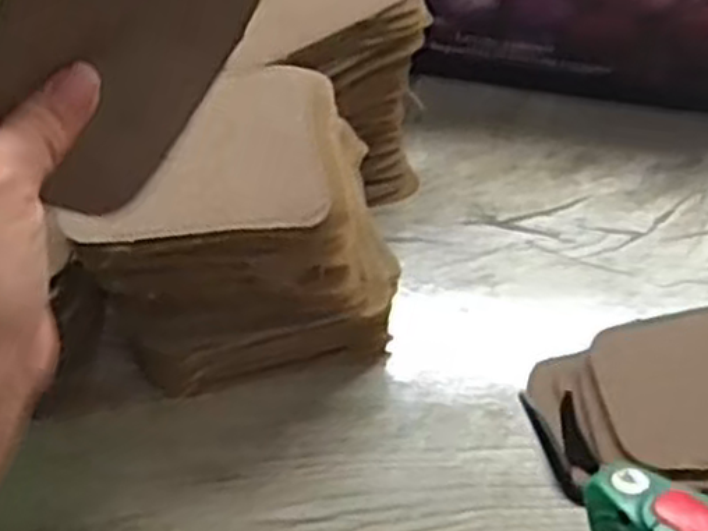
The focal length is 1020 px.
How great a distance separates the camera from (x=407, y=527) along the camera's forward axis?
47.9cm

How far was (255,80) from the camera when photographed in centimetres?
44.5

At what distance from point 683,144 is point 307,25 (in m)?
0.266

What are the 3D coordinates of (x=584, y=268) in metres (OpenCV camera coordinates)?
(0.126, 0.001, 0.572)

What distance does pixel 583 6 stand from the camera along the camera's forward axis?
1.941 feet

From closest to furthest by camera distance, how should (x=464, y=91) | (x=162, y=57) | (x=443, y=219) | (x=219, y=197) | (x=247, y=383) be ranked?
(x=162, y=57) → (x=219, y=197) → (x=247, y=383) → (x=443, y=219) → (x=464, y=91)

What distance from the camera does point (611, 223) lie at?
23.31 inches

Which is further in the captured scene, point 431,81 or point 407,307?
point 431,81

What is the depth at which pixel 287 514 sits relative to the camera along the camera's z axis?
1.560ft

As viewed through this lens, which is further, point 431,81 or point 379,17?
point 431,81

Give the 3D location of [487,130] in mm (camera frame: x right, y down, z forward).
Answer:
(81, -83, 637)

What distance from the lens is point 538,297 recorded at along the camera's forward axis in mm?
557

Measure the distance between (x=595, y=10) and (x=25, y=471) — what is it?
400 mm

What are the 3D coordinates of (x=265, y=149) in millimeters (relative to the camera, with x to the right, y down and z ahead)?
(-37, -48, 420)

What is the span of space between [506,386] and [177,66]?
257 millimetres

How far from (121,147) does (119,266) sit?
0.070 meters

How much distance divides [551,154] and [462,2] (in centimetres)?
10.6

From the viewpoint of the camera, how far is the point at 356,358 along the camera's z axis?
52.4 cm

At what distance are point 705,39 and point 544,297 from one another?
184 millimetres

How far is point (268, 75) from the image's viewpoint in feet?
1.467

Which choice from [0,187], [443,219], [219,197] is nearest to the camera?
[0,187]

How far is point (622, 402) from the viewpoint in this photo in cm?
49.6
